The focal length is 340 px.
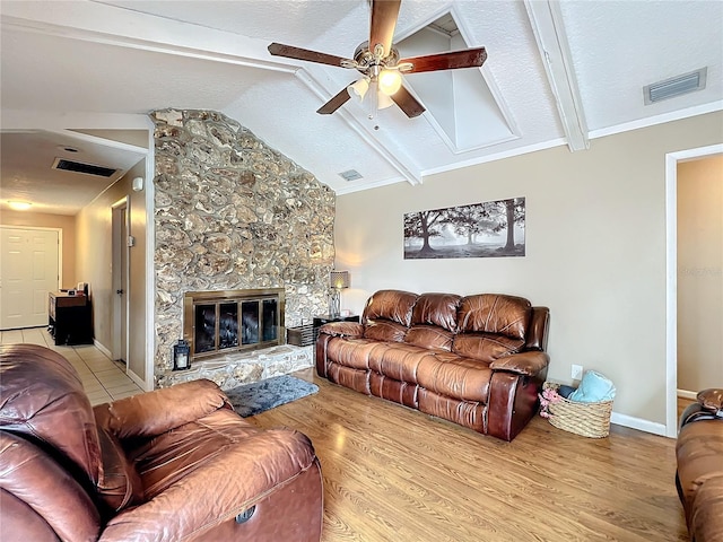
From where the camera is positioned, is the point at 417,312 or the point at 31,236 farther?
the point at 31,236

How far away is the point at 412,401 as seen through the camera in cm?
301

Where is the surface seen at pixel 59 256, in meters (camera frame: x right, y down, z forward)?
(-6.15, -0.29, 7.01)

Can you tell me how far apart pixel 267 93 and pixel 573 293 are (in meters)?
3.45

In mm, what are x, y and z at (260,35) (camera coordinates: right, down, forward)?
(-778, -1812, 2652)

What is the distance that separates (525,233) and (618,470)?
2.01 m

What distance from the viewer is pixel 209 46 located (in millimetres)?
2537

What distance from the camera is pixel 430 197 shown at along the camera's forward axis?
4.09m

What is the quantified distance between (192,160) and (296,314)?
88.7 inches

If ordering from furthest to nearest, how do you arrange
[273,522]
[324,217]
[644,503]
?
[324,217] > [644,503] > [273,522]

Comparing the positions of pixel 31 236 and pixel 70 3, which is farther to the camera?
pixel 31 236

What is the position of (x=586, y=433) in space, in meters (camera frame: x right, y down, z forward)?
(1.70, 1.23, 2.61)

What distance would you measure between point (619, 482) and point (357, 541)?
162 cm

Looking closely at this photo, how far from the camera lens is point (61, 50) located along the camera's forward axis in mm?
2266

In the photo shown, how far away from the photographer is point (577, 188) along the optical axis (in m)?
3.06

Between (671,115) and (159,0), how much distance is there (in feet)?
12.1

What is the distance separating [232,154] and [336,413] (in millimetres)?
3072

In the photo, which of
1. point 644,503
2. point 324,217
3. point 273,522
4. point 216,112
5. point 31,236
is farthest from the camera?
point 31,236

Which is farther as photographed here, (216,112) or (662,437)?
(216,112)

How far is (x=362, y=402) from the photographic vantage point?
327 cm

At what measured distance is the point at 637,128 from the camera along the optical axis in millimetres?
2752

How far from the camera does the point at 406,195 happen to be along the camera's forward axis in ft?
14.2

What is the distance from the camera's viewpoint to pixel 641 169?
275 centimetres
